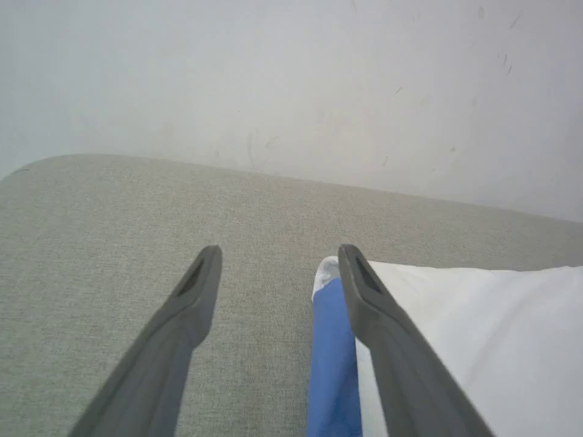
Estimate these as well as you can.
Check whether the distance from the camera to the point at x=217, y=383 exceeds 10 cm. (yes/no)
yes
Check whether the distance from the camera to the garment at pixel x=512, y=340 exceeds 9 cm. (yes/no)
yes
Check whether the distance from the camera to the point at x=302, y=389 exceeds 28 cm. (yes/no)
no
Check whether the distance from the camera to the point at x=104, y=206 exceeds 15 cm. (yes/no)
yes
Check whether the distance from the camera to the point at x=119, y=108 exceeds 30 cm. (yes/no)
yes
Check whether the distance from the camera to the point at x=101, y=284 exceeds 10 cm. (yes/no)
yes
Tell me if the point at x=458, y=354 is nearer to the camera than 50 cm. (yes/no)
yes
